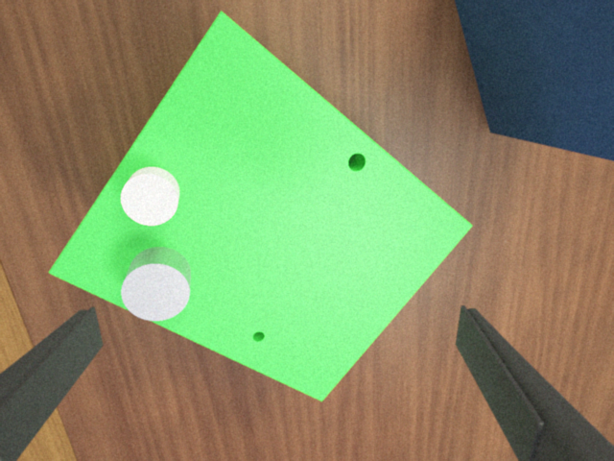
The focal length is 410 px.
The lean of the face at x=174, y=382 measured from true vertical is 90 degrees.
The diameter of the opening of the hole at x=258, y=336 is 0.5 cm.
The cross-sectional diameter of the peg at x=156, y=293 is 2.3 cm.
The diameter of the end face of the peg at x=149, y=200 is 1.8 cm.
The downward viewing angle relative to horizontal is 65 degrees.
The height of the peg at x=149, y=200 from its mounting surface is 1.1 cm.
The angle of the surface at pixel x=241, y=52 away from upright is 90 degrees.
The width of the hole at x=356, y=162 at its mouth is 0.7 cm.
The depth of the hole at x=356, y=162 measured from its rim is 1.2 cm.
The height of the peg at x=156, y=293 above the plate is 1.5 cm.
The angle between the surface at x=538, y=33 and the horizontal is 90 degrees.
